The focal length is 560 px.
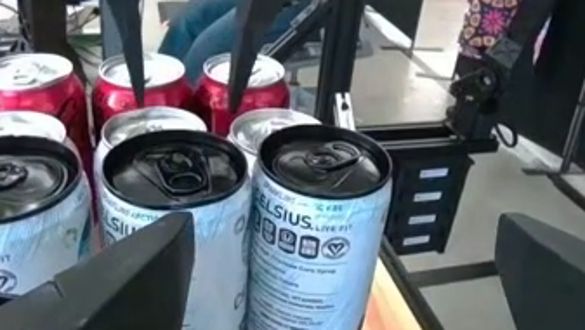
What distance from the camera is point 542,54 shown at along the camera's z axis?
2442mm

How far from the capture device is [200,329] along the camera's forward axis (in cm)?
22.3

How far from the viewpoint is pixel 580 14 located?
2.23m

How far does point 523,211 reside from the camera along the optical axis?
7.286ft

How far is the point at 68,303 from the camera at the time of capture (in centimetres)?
6.9

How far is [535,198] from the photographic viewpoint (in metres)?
2.31

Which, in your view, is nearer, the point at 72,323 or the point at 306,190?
the point at 72,323

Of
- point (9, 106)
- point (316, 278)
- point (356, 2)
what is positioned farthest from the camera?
point (356, 2)

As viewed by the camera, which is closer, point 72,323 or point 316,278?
point 72,323

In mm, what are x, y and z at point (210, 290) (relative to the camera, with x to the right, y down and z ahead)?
(-31, 47, 215)

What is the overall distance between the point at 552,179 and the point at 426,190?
1.85 m

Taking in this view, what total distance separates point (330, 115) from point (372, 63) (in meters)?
2.71

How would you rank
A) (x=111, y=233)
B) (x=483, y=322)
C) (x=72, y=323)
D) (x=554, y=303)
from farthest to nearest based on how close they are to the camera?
(x=483, y=322), (x=111, y=233), (x=554, y=303), (x=72, y=323)

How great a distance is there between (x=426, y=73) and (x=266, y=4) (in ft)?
10.30

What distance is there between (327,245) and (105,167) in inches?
3.48

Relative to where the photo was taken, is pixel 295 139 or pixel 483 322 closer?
pixel 295 139

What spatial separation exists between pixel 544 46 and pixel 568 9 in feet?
0.64

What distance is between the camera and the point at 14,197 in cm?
19.1

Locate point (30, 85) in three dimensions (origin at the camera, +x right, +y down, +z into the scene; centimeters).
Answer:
(-15.4, -4.7, 32.9)

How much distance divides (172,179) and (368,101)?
2.74 m

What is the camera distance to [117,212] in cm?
19.8

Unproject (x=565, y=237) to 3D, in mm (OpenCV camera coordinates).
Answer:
(45, 12, 92)

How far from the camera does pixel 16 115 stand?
0.30 metres
